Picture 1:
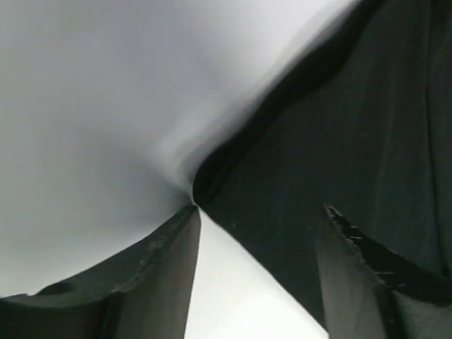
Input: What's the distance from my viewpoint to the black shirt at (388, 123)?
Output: around 21.5 centimeters
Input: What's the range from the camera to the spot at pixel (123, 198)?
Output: around 13.4 centimeters
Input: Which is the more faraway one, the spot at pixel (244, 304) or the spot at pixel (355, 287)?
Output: the spot at pixel (244, 304)
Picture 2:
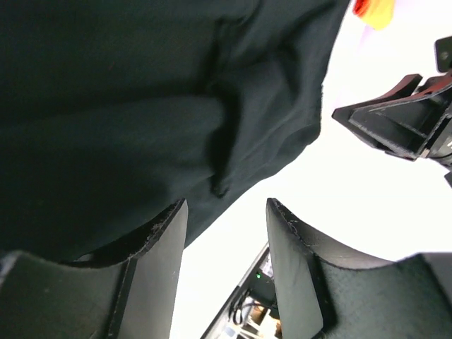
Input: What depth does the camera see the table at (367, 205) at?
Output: around 74.9 centimeters
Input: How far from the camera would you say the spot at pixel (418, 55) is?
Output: around 58.6 centimeters
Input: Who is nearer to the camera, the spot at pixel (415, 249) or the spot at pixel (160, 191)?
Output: the spot at pixel (160, 191)
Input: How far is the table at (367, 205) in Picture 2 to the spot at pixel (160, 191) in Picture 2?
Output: around 74.9 centimeters
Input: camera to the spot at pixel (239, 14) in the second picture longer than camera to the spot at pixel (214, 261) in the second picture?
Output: no
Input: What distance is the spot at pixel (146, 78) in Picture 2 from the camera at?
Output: around 10.0 centimeters
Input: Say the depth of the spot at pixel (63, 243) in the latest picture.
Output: around 9.7 centimeters
